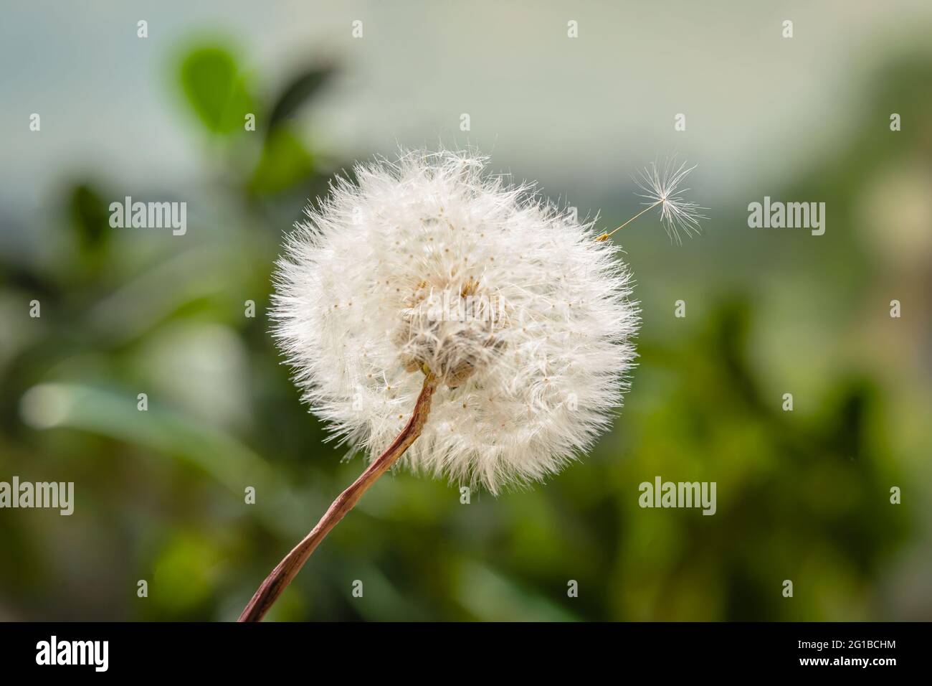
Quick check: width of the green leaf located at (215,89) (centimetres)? 1.7
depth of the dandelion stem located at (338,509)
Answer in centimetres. 11.2
